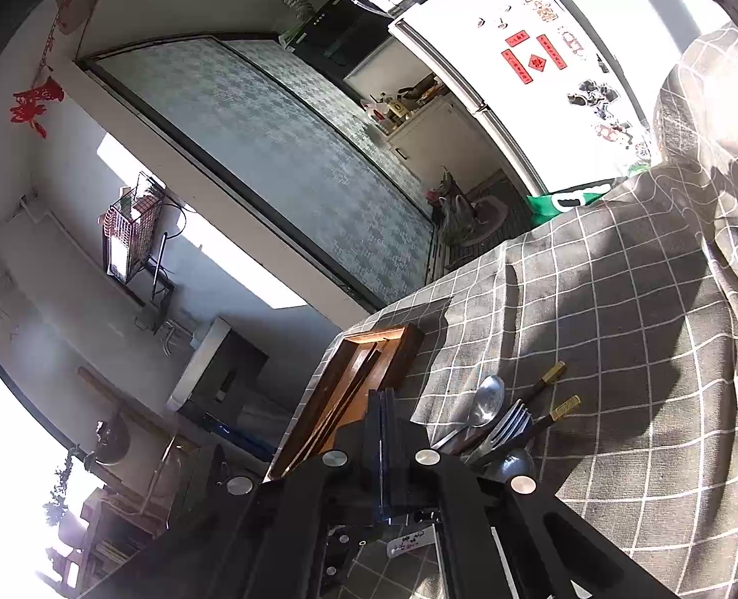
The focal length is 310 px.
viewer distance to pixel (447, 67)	55.8 centimeters
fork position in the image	(506, 425)
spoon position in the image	(486, 400)
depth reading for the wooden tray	38.2 centimeters
